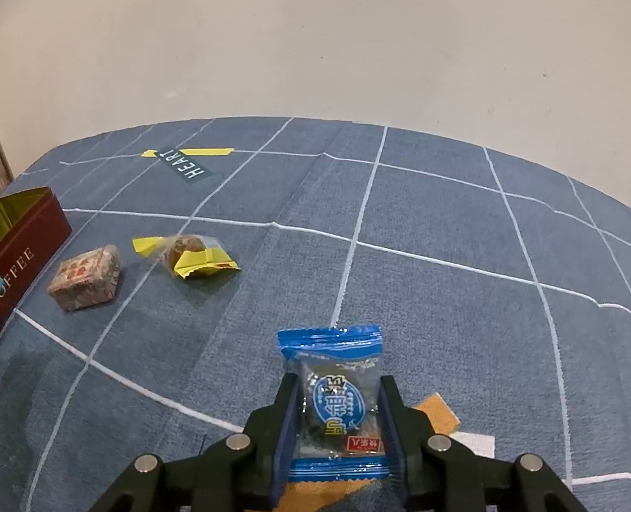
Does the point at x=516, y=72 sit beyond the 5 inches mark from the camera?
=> Yep.
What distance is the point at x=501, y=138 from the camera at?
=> 12.9 inches.
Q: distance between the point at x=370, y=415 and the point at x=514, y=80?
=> 15.6 inches.
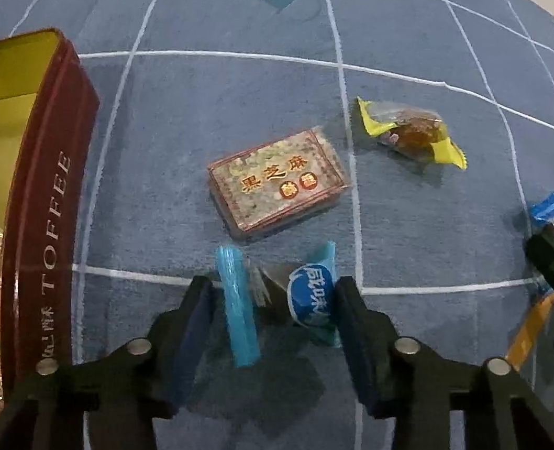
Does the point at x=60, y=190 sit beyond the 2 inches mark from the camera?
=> Yep.
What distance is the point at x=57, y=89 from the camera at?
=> 4.1 inches.
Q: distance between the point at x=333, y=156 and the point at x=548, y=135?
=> 8.5 inches.
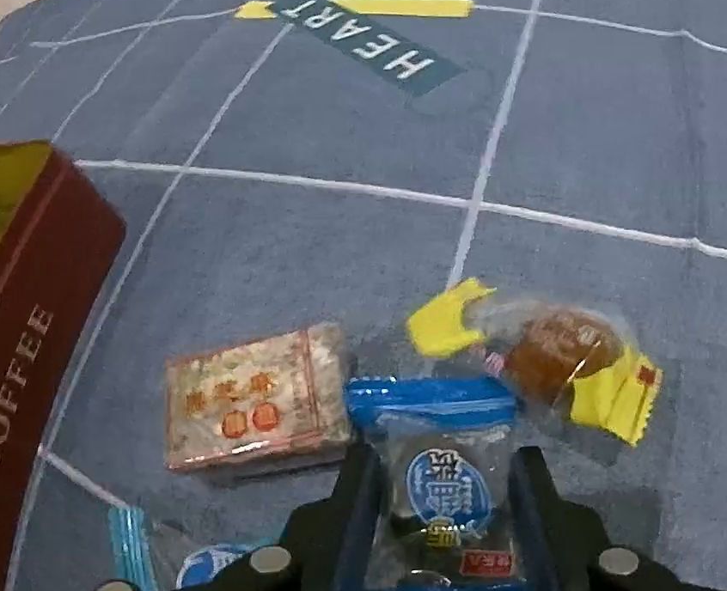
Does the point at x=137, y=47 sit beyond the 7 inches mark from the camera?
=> Yep.
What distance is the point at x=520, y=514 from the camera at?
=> 3.7 inches.
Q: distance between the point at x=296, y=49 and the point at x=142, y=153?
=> 3.5 inches.
